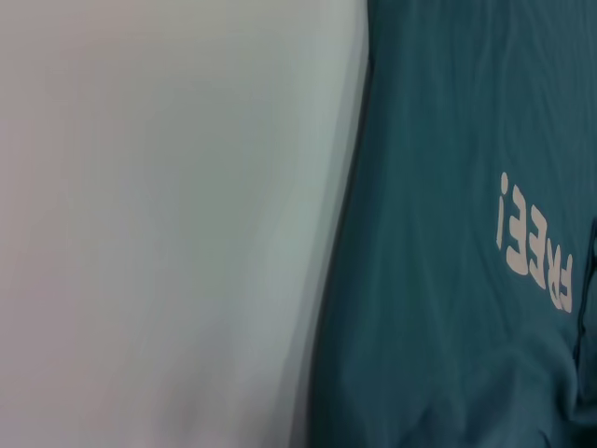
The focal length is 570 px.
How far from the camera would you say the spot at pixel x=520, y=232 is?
36 cm
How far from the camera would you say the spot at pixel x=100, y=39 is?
14 cm
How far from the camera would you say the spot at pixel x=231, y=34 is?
17 cm
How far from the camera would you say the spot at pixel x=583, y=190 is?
49 cm
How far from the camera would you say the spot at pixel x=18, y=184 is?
12 cm
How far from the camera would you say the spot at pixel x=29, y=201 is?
12 cm
